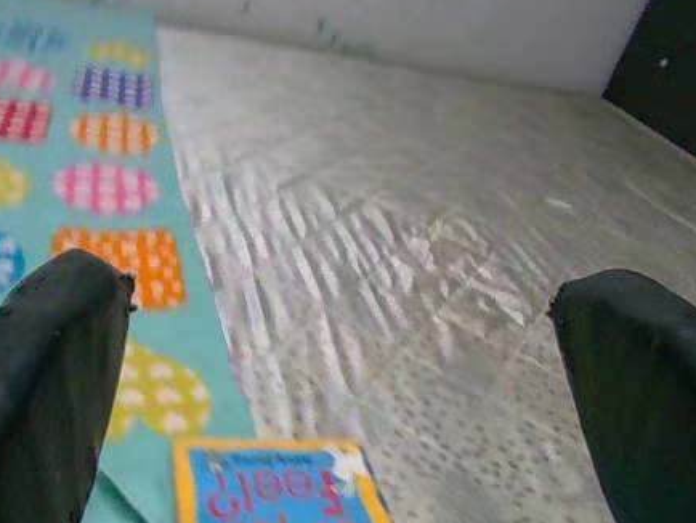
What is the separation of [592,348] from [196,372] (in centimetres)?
50.8

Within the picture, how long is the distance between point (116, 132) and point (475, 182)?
1.912 feet

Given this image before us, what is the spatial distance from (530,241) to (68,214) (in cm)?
63.9

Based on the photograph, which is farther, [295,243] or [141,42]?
[141,42]

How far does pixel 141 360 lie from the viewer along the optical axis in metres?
0.56

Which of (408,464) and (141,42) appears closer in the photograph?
(408,464)

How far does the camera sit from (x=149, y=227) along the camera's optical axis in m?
0.73

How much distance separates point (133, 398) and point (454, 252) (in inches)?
19.65

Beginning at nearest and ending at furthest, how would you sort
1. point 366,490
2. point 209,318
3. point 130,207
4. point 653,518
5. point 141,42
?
point 653,518
point 366,490
point 209,318
point 130,207
point 141,42

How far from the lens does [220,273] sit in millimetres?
703

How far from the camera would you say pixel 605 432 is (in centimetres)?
9.4

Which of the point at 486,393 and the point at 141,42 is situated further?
the point at 141,42

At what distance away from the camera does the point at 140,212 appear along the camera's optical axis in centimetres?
75.0

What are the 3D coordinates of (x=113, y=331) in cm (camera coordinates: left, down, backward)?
(3.3, 1.0, -9.1)

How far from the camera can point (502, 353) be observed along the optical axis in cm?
73.1

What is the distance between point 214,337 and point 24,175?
1.096 feet

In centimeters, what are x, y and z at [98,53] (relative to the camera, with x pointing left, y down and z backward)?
(43.7, -36.3, -111.7)

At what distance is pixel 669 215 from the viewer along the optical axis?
1256 mm

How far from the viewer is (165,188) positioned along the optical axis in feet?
2.67

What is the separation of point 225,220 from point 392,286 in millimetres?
216

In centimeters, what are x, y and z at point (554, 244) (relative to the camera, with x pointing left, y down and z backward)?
(-30.3, -2.5, -100.5)

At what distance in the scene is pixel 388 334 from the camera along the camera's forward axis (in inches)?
27.57

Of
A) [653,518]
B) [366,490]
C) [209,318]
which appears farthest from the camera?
[209,318]
